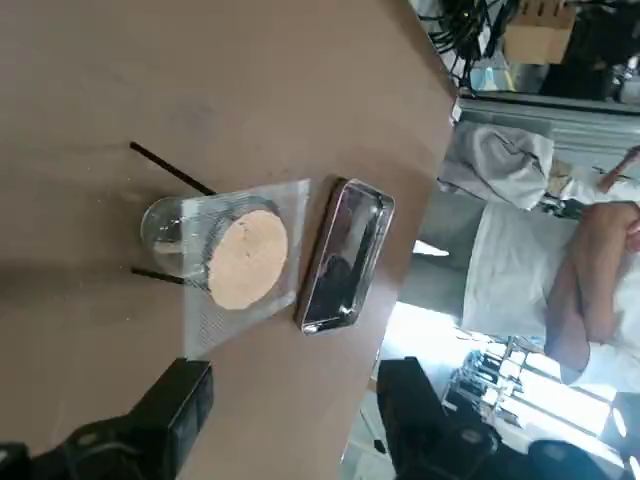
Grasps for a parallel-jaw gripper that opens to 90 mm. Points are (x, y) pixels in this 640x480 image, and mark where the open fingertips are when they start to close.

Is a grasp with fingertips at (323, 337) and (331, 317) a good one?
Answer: Yes

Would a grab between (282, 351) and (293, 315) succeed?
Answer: No

